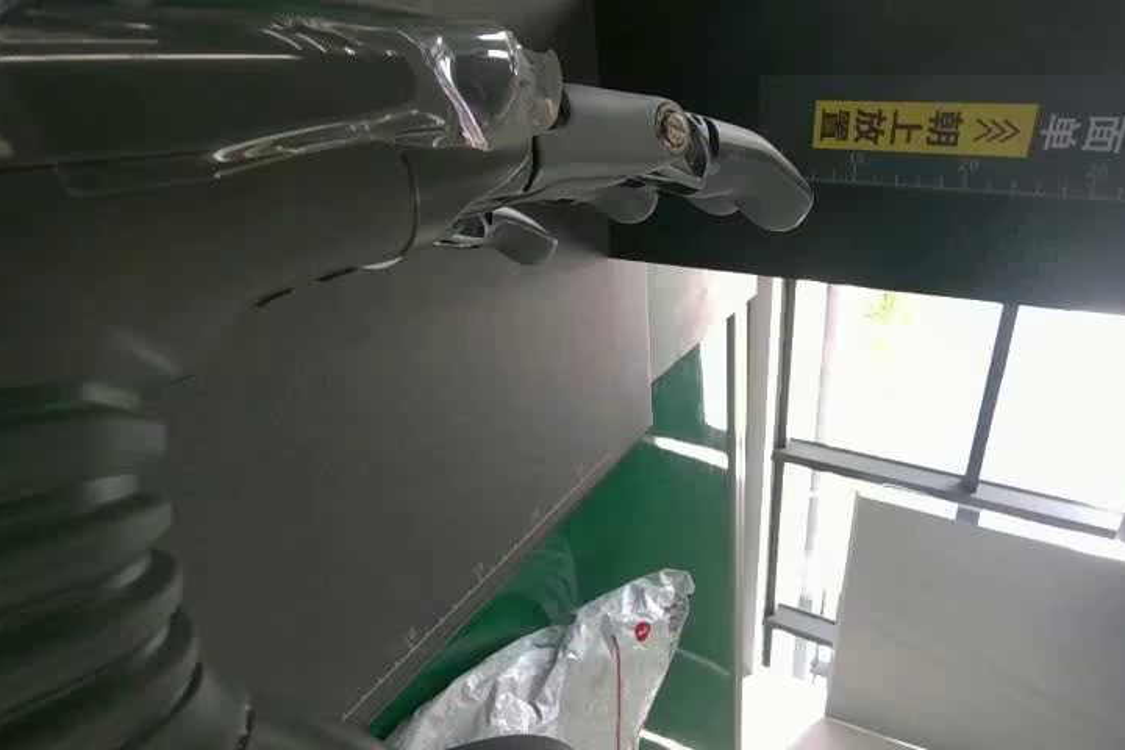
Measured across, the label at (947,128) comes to 2 centimetres.
